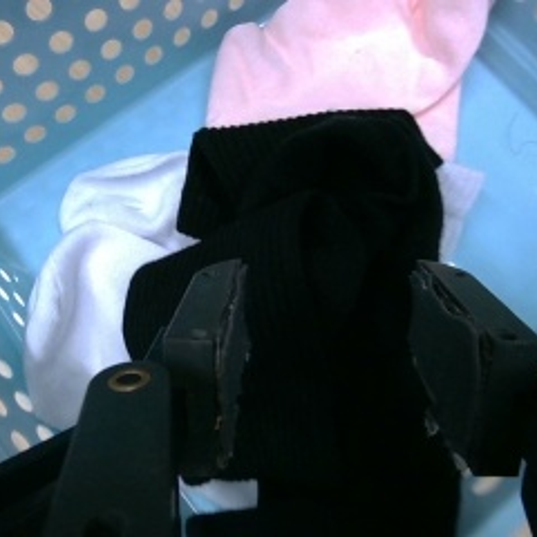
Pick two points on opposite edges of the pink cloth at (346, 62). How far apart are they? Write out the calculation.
Physical span ≈ 10.7 cm
Edge pixels: (221, 45), (458, 79)
Apparent span = √((458 − 221)² + (79 − 45)²) = 239 px
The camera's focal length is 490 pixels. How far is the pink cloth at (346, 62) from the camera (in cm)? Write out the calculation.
Depth = focal length × physical span ÷ apparent span = 490 × 10.7 ÷ 239 = 21.9 cm
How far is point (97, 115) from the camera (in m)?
0.21
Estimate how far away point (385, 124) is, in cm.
15.4
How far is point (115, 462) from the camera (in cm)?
5.5
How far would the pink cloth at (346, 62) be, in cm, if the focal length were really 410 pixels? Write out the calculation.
Depth = focal length × physical span ÷ apparent span = 410 × 10.7 ÷ 239 = 18.4 cm
